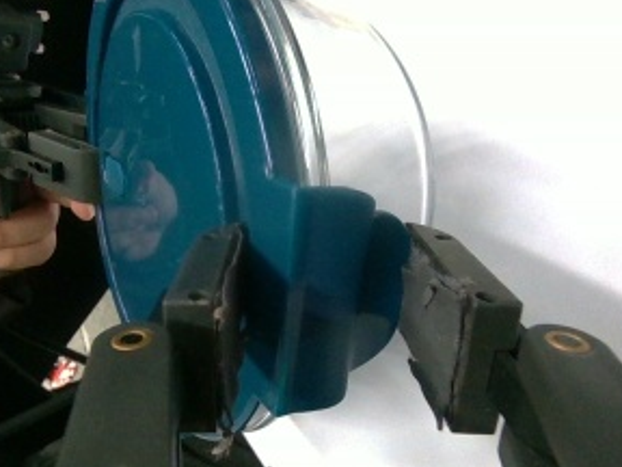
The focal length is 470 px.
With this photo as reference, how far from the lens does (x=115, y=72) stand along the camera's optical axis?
0.564 feet

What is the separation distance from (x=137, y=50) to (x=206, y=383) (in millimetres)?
123

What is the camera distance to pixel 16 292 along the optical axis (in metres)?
0.33

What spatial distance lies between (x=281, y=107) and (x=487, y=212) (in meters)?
0.12

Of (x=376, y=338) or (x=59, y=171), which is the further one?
(x=59, y=171)

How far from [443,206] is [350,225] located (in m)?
0.12

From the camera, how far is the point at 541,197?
0.18m

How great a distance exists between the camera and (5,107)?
228 mm

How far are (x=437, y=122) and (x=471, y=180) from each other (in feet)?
0.14

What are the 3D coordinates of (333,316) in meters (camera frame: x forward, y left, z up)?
(0.093, -0.004, -0.016)

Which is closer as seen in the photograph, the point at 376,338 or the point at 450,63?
the point at 376,338

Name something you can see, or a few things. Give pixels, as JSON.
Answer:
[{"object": "glass wall", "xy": [366, 102]}, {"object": "lid", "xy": [171, 145]}]

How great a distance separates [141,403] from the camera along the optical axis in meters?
0.05

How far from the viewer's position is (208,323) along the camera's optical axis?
67 millimetres

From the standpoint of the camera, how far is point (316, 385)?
0.10m

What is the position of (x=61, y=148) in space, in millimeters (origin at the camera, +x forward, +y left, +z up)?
(187, 104, 36)

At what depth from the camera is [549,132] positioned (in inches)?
7.45

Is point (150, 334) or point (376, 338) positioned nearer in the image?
point (150, 334)
